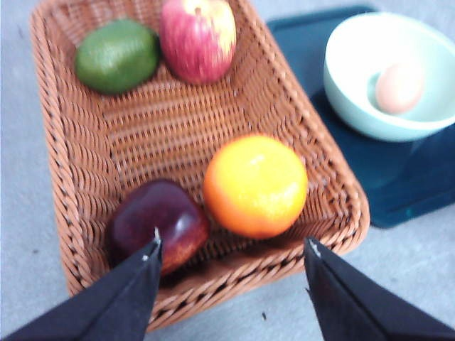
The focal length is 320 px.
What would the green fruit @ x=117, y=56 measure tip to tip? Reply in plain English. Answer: around 8cm
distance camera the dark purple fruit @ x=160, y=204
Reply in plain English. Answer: Somewhere near 20cm.
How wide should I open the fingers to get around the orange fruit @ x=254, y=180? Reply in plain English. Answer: Somewhere near 7cm.
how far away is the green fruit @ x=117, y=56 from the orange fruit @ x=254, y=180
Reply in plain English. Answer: Straight line: 16cm.
